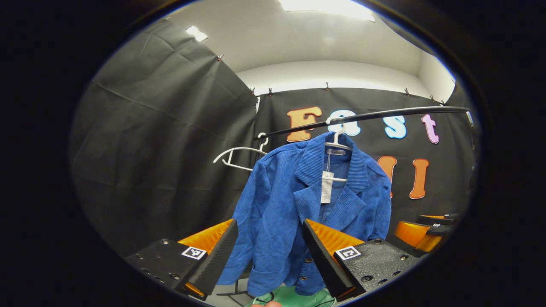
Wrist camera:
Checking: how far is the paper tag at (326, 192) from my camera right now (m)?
0.309 metres
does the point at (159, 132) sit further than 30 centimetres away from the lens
yes
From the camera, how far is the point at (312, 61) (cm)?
145.3 centimetres
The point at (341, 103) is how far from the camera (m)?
0.860 metres
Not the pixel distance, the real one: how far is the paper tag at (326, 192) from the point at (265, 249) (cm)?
21.7 centimetres
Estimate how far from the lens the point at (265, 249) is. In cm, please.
24.8 centimetres
